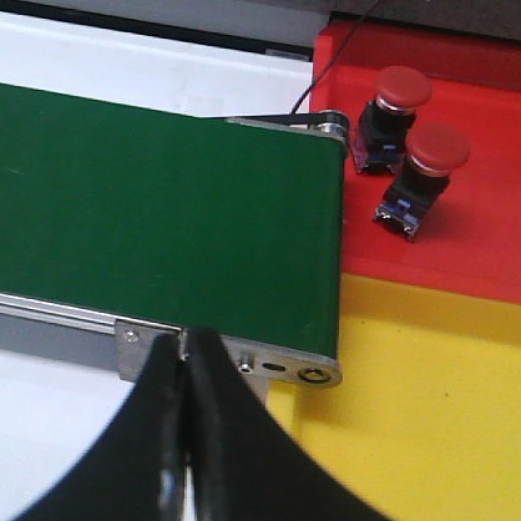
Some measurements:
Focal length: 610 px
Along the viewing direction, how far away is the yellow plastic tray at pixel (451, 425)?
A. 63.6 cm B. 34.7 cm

B. 34.7 cm

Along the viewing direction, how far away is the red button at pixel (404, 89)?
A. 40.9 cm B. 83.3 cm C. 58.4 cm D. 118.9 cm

A. 40.9 cm

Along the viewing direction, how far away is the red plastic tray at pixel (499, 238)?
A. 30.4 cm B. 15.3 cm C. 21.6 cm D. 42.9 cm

D. 42.9 cm

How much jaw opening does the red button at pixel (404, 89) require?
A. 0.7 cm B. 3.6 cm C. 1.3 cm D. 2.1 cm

B. 3.6 cm

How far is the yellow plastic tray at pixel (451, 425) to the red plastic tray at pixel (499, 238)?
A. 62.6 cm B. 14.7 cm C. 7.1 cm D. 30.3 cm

B. 14.7 cm

